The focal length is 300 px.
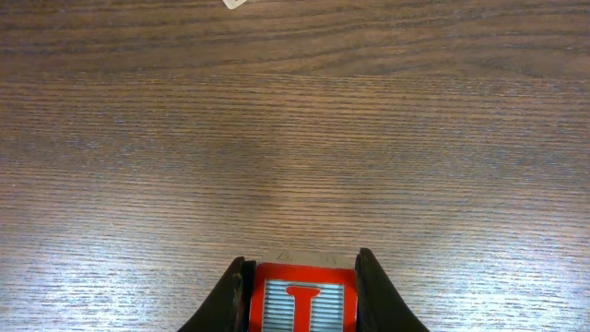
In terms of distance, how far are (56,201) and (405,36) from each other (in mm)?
197

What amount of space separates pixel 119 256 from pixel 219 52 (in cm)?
12.0

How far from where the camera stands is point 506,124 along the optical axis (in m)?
0.142

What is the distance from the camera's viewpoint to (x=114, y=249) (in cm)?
15.9

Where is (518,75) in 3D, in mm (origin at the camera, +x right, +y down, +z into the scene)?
(105, -43, 140)

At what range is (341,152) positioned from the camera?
148mm

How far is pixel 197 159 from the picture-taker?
152 mm

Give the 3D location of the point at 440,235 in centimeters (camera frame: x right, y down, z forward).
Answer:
(7.3, 3.5, 14.9)

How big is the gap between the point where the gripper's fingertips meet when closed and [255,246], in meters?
0.063

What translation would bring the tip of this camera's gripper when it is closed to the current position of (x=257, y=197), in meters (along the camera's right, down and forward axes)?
(-0.018, -0.018, 0.057)

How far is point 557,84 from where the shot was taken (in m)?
0.139

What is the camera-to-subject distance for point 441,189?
0.483 feet

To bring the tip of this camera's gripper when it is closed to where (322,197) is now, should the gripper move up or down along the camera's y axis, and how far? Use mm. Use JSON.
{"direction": "up", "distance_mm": 18}

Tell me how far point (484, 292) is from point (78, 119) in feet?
0.742

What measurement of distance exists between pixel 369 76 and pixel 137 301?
0.169 metres

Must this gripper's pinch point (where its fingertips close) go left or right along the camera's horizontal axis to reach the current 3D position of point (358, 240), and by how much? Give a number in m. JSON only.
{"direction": "right", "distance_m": 0.033}

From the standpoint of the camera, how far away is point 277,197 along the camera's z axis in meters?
0.152

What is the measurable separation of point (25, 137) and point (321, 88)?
15.6cm

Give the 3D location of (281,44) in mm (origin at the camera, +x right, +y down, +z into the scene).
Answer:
(-7, -59, 144)

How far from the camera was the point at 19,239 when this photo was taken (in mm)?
161

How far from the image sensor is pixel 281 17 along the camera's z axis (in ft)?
0.468

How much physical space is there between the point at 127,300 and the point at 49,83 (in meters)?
0.121
